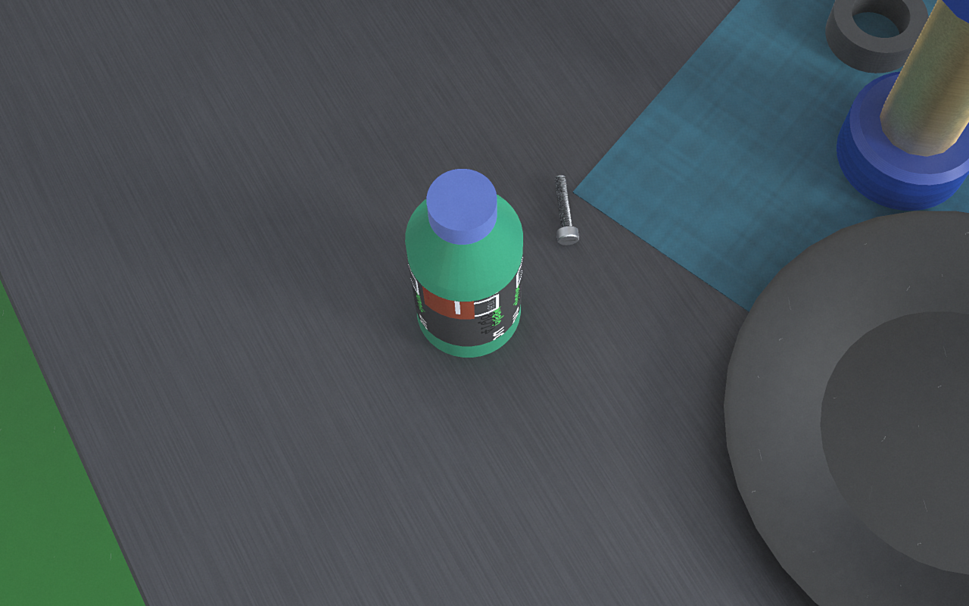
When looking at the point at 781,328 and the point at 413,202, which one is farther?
the point at 413,202

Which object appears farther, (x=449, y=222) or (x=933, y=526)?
(x=933, y=526)

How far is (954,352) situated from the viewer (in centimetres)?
59.8

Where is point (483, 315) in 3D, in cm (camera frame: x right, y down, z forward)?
(-0.1, 0.6, 56.0)

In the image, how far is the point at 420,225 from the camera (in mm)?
531

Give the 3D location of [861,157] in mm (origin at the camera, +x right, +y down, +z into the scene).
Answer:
(193, -75, 615)

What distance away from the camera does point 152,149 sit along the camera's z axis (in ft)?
2.158

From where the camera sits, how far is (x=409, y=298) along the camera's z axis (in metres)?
0.619

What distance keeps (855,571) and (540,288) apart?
20.4cm

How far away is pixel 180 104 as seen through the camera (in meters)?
0.669

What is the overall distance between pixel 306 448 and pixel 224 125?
0.194 metres

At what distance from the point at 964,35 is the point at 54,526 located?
1085 millimetres

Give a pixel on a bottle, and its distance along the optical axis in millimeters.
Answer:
(465, 264), 524 millimeters

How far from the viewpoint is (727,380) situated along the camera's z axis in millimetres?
576

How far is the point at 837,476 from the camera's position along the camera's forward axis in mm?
573

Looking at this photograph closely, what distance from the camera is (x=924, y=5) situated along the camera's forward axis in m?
0.666

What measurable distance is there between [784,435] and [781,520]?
0.044 meters
